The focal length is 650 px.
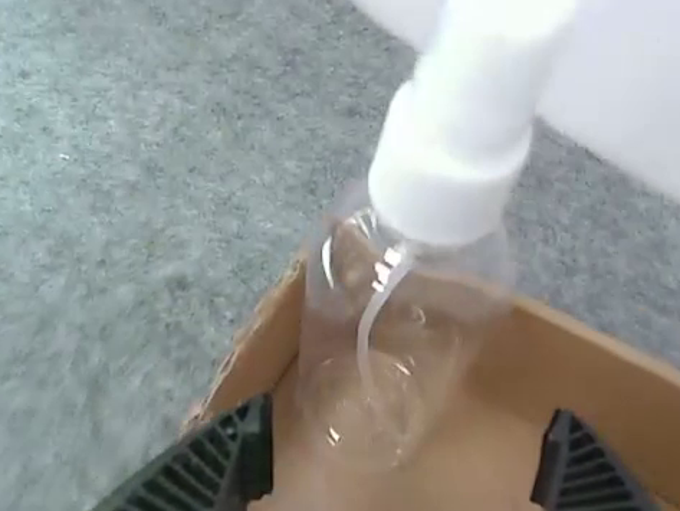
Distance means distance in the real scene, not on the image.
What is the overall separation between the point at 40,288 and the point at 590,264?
0.27 metres

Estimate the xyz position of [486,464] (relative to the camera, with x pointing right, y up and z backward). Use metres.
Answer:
(0.062, -0.089, -0.272)

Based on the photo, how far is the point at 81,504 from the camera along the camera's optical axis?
246 millimetres

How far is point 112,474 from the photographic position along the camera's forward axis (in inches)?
9.97

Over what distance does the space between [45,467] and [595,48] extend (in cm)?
33.3

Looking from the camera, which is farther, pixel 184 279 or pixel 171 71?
pixel 171 71

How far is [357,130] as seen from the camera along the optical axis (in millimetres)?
392

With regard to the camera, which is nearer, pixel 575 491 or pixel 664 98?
pixel 575 491

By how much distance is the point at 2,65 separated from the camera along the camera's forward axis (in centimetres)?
37.4

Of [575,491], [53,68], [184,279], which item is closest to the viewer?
[575,491]

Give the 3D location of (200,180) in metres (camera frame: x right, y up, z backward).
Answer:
(-0.075, 0.040, -0.351)

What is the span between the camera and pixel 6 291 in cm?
29.3

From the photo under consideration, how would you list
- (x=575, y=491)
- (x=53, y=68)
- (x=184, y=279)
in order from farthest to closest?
(x=53, y=68)
(x=184, y=279)
(x=575, y=491)

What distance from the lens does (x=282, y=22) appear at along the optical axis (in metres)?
0.43

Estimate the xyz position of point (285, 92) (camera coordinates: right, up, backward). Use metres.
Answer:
(-0.033, 0.099, -0.399)

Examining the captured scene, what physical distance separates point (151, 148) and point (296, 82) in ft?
0.34

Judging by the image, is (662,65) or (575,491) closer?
(575,491)

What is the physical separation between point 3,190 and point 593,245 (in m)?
0.30

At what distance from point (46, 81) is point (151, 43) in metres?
0.07

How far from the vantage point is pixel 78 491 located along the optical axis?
248mm

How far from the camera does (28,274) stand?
0.986 ft

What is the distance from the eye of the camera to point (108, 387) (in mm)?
275

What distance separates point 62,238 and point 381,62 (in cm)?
22.5
